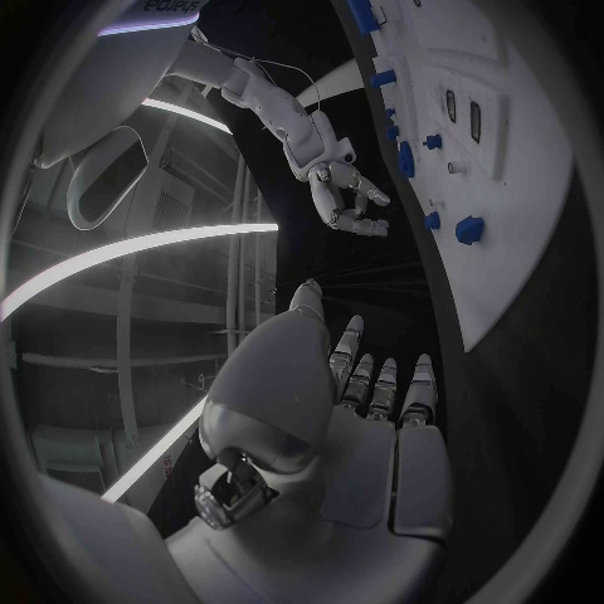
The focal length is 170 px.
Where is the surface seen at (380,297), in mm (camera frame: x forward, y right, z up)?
(923, 434, 30)

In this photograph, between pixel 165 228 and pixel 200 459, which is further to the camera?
pixel 165 228

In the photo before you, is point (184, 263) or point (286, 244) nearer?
point (286, 244)

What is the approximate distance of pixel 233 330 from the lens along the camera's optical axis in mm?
2070

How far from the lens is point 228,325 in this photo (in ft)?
6.851

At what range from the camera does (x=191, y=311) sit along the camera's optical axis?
1.827 metres

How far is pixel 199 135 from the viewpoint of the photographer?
6.943ft

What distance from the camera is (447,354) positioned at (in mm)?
222

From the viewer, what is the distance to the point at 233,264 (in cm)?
217.3

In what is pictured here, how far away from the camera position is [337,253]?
1269 mm

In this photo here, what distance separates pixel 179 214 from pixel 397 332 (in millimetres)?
2866

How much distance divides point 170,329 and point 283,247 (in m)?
1.776

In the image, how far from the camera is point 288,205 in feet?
5.111

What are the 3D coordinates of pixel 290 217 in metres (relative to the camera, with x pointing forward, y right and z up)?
(1.627, -0.158, 0.706)

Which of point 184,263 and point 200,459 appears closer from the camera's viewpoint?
point 200,459

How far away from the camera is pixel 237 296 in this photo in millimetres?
2264

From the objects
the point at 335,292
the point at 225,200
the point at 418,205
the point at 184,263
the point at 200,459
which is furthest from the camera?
the point at 225,200

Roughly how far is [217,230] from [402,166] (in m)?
1.888

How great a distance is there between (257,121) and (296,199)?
69.3cm

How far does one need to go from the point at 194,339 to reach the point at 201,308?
47.8cm

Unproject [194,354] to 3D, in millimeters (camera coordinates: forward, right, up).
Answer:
(2087, -1594, -576)

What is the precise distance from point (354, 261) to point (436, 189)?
3.380 ft

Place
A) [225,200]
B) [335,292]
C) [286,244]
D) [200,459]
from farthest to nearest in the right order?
[225,200]
[286,244]
[335,292]
[200,459]
